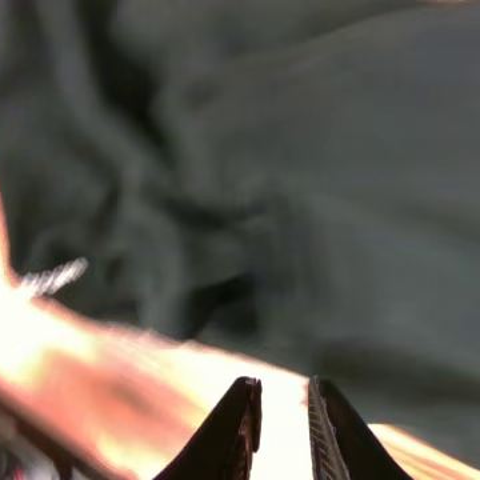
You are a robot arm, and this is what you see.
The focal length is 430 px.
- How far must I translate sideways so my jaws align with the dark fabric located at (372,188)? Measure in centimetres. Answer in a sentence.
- I'd say 3.6 centimetres to the right.
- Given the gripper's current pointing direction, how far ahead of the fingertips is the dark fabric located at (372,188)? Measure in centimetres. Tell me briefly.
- Estimated 9.9 centimetres.
